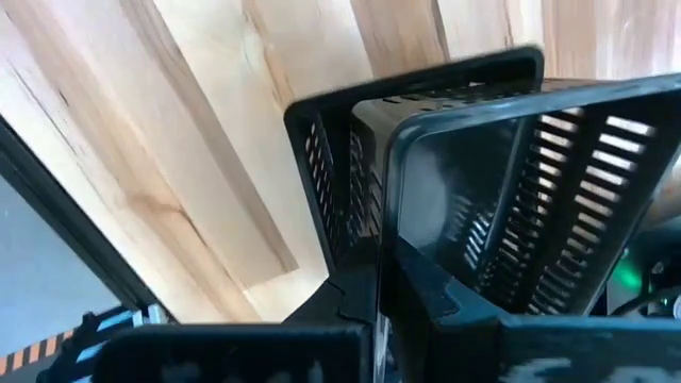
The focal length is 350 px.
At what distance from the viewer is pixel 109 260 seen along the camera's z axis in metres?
0.212

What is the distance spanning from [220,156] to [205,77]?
0.144ft

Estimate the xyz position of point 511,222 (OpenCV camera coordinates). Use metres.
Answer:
(0.089, 0.016, 0.185)

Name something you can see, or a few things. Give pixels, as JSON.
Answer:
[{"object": "black mesh basket", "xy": [532, 192]}]

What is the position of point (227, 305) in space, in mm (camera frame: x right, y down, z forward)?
(-84, 80, 242)

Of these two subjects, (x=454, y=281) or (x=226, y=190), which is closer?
(x=454, y=281)

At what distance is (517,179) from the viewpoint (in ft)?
0.573

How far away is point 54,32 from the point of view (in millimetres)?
158

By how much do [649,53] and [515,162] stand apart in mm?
131

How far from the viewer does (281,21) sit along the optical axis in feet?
0.564

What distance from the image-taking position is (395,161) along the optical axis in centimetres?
8.2

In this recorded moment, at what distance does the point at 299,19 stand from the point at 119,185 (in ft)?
0.445

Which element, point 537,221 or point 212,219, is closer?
point 537,221

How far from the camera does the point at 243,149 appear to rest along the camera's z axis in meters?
0.197

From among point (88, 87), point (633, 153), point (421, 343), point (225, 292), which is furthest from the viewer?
point (225, 292)

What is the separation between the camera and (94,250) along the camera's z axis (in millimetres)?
208

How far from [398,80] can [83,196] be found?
188 millimetres

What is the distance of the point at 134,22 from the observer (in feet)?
0.531
